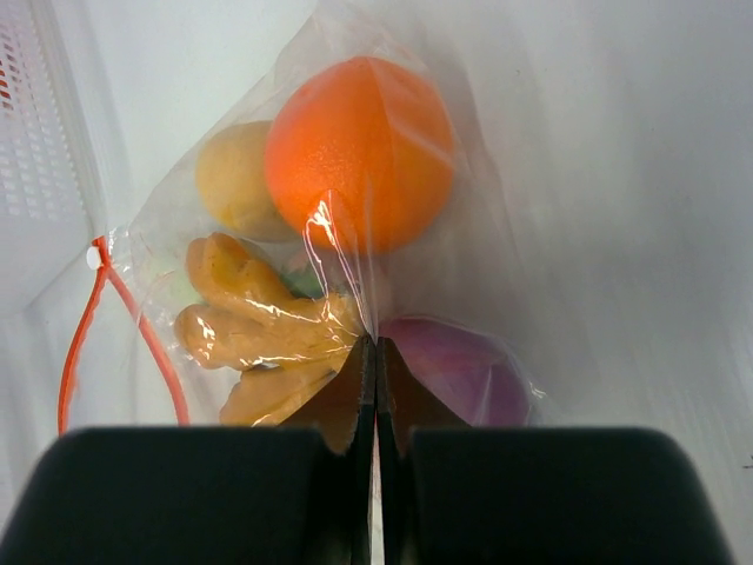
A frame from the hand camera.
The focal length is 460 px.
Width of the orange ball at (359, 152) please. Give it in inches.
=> Roughly 2.7 in.
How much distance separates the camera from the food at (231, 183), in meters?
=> Roughly 0.205 m.
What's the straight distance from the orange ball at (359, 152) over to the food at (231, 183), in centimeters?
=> Roughly 8.0 cm.
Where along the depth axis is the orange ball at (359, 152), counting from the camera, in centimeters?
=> Roughly 15.3 cm.
